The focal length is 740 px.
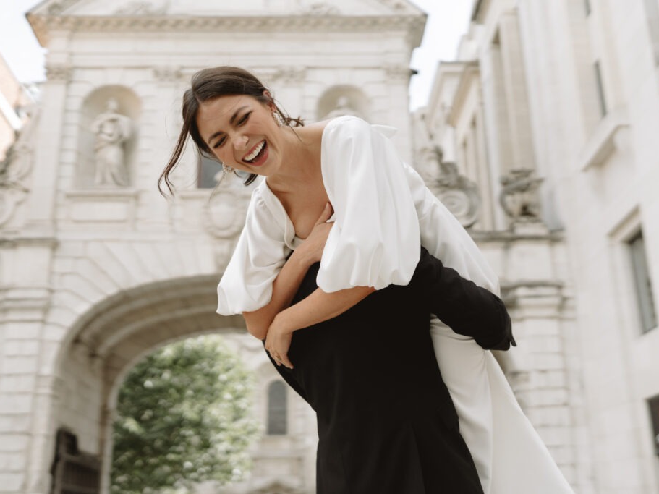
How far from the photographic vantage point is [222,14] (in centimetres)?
1480

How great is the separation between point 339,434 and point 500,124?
1518 centimetres

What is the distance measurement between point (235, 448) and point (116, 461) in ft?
14.9

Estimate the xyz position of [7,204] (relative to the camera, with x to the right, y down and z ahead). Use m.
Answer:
(-5.79, -0.77, 13.27)

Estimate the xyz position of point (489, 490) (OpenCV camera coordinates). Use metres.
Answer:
(0.35, 0.53, 1.60)

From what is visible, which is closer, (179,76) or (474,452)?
(474,452)

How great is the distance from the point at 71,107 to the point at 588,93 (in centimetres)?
961

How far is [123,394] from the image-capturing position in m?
22.6

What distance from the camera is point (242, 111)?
1669 millimetres

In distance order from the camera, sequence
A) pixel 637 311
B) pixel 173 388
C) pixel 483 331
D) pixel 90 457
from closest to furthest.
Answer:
1. pixel 483 331
2. pixel 637 311
3. pixel 90 457
4. pixel 173 388

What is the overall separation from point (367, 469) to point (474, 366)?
0.33 m

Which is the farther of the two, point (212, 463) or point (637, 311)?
point (212, 463)

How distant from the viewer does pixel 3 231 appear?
1306 centimetres

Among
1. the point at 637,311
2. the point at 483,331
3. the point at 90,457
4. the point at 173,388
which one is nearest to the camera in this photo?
the point at 483,331

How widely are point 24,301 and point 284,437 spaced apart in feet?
73.2

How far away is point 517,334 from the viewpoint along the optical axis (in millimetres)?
12703

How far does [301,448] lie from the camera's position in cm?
3194

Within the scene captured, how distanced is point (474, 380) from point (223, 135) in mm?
790

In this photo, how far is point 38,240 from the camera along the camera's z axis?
1286cm

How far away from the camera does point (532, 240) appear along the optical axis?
1279 centimetres

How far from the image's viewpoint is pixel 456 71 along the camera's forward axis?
2177 cm

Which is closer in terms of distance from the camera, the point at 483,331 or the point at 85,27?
the point at 483,331

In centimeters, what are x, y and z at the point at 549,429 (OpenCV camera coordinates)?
(353, 293, 1182)
